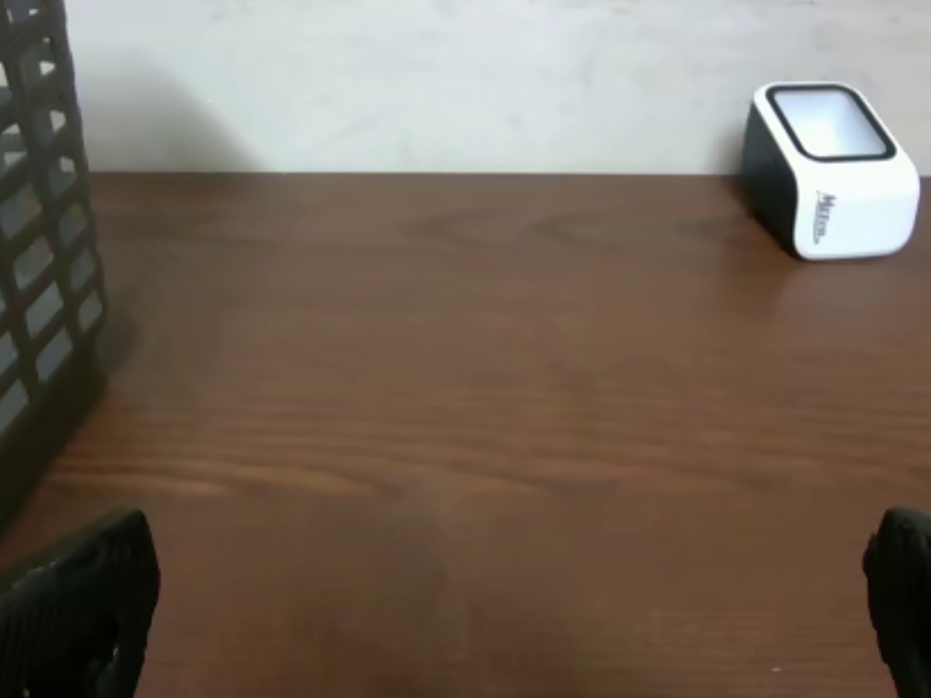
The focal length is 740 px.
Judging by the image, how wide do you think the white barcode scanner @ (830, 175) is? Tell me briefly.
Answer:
The width across the white barcode scanner @ (830, 175) works out to 4.7 inches.
